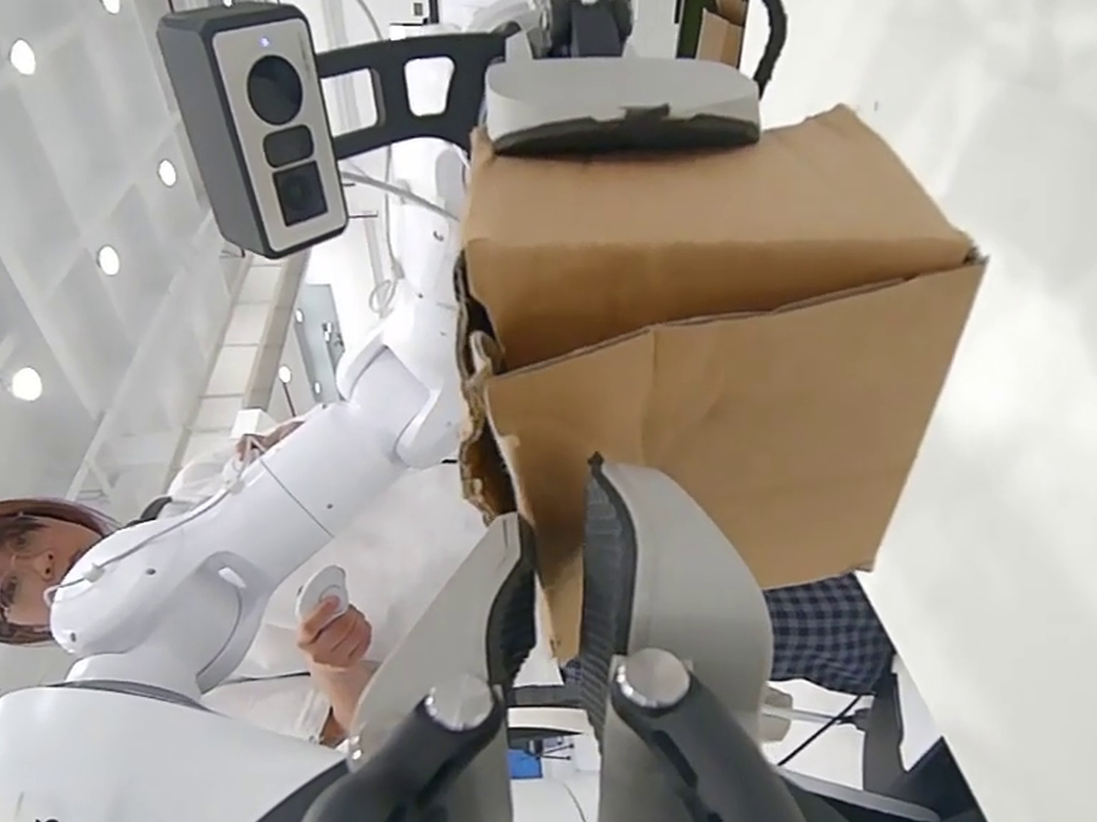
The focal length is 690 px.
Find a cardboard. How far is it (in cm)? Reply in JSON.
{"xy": [746, 324], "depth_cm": 11.6}
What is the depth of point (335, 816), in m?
0.071
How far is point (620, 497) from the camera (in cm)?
10.6
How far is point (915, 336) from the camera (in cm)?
12.3
